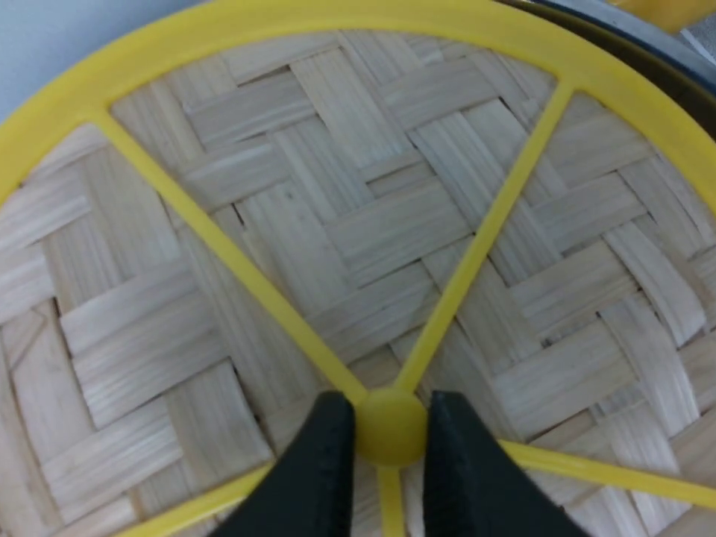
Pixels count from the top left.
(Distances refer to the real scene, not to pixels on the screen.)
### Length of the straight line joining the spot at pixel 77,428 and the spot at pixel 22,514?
Close to 1.9 cm.

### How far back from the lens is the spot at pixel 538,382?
The camera is 13.9 cm from the spot at pixel 538,382.

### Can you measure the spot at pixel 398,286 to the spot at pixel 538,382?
Roughly 3.6 cm.

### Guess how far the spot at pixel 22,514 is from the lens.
Looks like 13.3 cm.

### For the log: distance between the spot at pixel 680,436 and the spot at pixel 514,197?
Approximately 6.2 cm.

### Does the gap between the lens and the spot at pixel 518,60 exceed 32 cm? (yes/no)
No

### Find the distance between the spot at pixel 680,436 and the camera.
It's roughly 13.5 cm from the lens.

